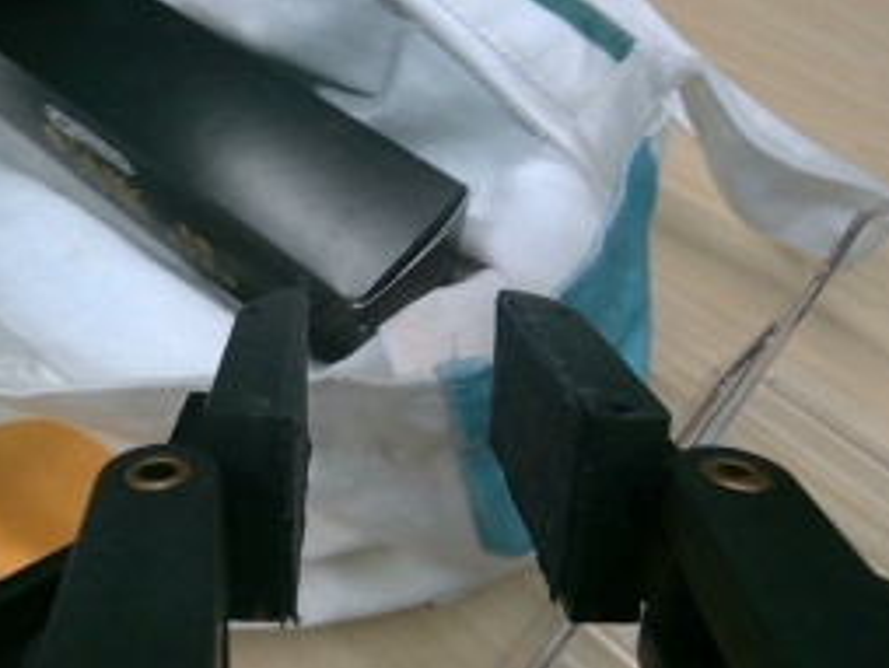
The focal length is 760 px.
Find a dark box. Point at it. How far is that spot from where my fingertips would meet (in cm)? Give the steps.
Where the fingertips would meet: at (398, 348), depth ~ 11.2 cm
Dark box: at (264, 183), depth ~ 20.5 cm
Forward = object depth - fingertip depth = 20.5 - 11.2 = 9.3 cm
Right of the fingertips ~ -2.9 cm
Down from the fingertips ~ -3.9 cm
Distance = sqrt(forward**2 + right**2 + down**2) = sqrt(9.3**2 + (-2.9)**2 + (-3.9)**2) = 10.5 cm
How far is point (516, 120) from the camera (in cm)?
22.6
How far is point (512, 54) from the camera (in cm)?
21.8
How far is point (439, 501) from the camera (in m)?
0.153
